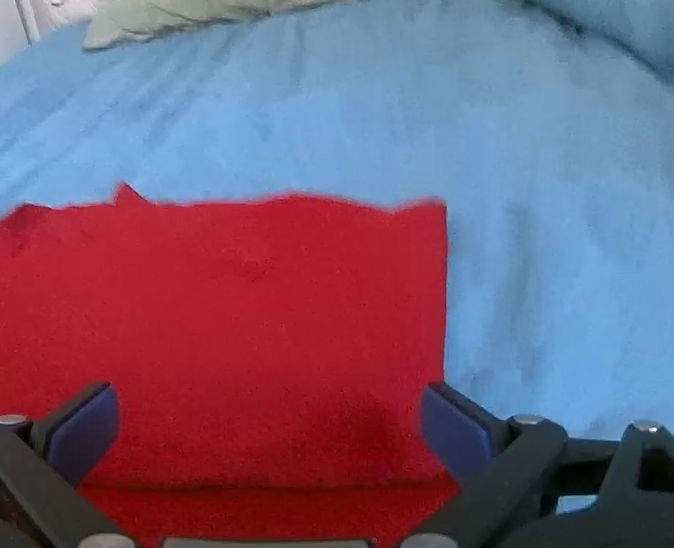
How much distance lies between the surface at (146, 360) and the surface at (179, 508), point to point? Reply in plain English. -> A straight line from the surface at (146, 360) to the surface at (179, 508) would be 3.0 inches long.
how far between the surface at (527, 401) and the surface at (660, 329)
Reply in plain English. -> A straight line from the surface at (527, 401) to the surface at (660, 329) would be 2.8 inches long.
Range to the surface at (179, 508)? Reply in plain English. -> From the viewpoint of this photo, the surface at (179, 508) is 6.5 inches away.
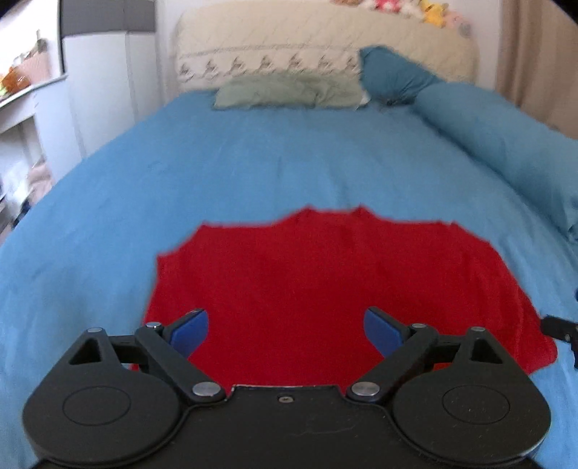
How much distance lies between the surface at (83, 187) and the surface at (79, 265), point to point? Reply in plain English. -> A straight line from the surface at (83, 187) to the surface at (79, 265) would be 11.1 inches long.
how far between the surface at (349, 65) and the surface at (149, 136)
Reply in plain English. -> A straight line from the surface at (349, 65) to the surface at (149, 136) would be 43.0 inches long.
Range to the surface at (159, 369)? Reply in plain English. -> From the viewpoint of this photo, the surface at (159, 369) is 2.7 inches away.
